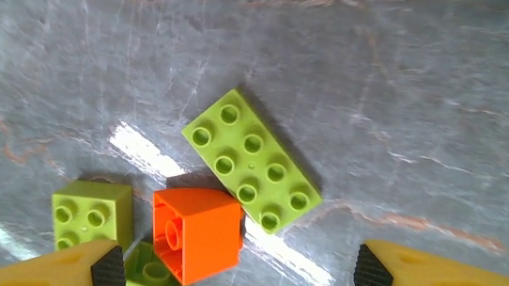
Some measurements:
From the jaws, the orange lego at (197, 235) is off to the left as seen in the photo.
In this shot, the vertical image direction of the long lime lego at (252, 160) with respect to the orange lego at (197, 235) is up.
